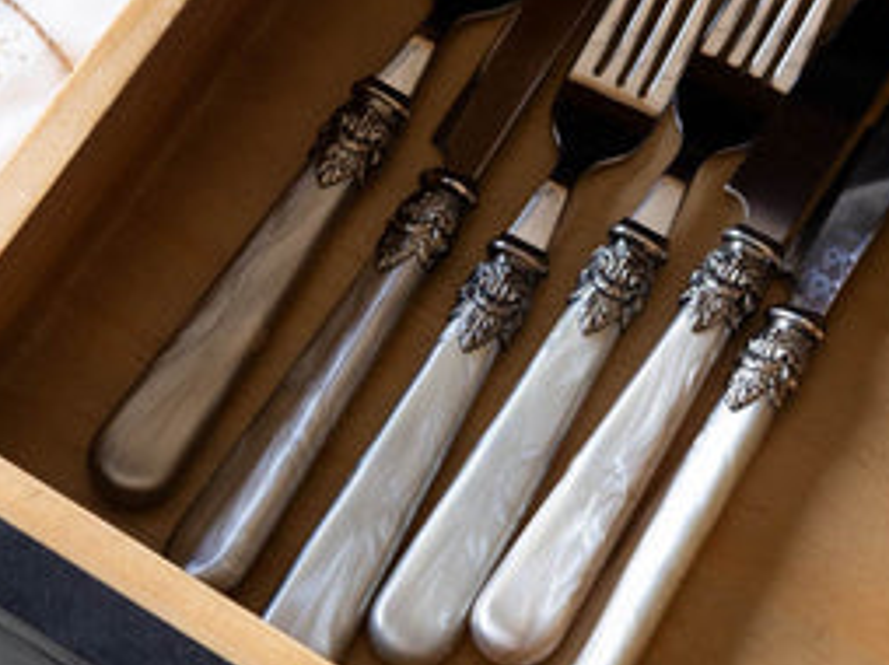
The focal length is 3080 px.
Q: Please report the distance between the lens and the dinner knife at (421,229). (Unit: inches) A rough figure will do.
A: around 28 inches
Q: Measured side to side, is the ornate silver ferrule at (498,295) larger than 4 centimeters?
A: no
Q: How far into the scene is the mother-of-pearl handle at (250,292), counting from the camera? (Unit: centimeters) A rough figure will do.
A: around 72 centimeters
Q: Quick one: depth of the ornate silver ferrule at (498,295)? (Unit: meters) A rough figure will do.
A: around 0.72 meters
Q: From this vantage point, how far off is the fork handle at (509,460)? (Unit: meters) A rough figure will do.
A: around 0.70 meters
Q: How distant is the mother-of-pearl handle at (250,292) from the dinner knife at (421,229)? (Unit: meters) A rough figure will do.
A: around 0.04 meters
